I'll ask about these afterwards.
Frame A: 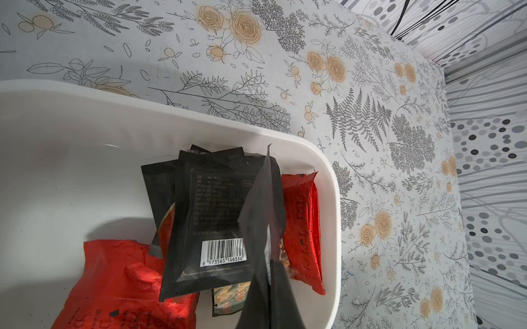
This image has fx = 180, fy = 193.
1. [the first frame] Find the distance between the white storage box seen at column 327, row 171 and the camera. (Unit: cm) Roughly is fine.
It's about 17 cm away.
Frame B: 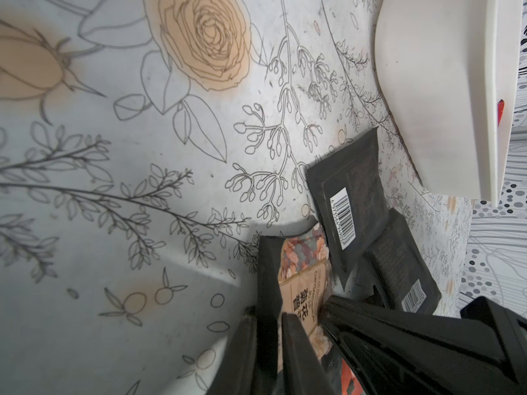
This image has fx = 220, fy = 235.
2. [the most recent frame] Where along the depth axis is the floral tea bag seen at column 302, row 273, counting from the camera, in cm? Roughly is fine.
The camera is 12 cm from the floral tea bag seen at column 302, row 273.
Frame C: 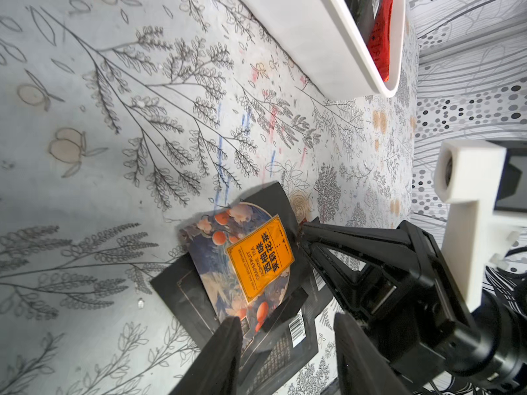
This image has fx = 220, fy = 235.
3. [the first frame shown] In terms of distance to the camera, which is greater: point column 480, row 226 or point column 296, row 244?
Point column 480, row 226 lies farther out.
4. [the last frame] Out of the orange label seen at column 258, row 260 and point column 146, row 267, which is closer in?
It's point column 146, row 267.
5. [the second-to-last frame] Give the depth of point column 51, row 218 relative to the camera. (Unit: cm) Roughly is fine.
Around 6 cm.
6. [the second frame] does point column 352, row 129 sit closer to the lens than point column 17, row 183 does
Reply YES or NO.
NO.
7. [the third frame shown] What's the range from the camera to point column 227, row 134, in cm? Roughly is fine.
Point column 227, row 134 sits about 15 cm away.
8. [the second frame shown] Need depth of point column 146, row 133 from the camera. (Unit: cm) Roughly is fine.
Estimated at 7 cm.
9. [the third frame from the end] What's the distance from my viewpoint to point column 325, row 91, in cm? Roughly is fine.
I'd say 27 cm.
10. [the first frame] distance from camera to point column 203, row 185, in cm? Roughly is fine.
It's about 13 cm away.
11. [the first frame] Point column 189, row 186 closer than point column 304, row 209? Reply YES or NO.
YES.
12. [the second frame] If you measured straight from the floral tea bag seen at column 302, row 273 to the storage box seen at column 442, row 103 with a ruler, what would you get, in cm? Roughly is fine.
Estimated: 14 cm.
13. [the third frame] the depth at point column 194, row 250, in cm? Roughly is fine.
I'd estimate 13 cm.
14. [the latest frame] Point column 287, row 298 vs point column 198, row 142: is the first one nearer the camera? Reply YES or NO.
NO.
